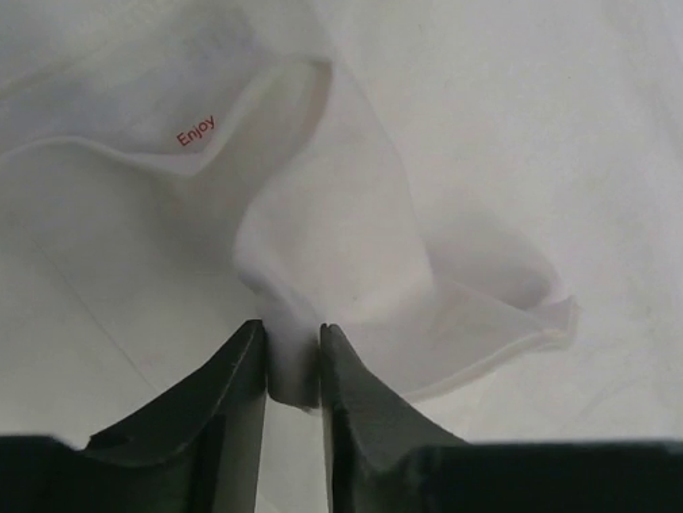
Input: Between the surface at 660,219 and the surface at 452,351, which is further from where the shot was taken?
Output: the surface at 660,219
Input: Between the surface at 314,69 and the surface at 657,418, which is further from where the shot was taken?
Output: the surface at 657,418
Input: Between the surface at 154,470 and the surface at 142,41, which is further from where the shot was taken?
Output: the surface at 142,41
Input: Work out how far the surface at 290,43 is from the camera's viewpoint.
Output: 15 cm
